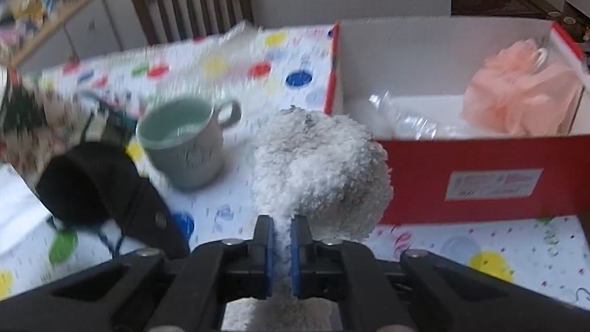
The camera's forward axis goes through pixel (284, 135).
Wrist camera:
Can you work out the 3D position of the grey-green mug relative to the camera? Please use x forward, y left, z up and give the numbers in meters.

(0.372, 0.083, -0.006)

